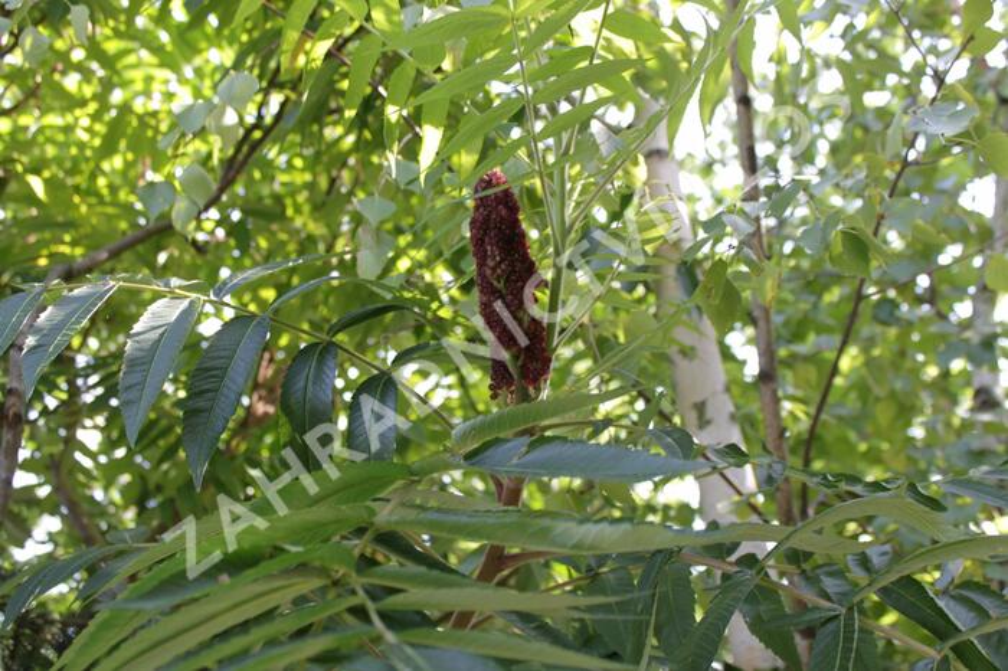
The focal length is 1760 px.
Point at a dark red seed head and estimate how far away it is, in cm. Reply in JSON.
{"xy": [507, 285], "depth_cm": 123.8}
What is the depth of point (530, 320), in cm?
122.3
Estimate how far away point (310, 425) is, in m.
1.176
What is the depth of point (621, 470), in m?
0.966
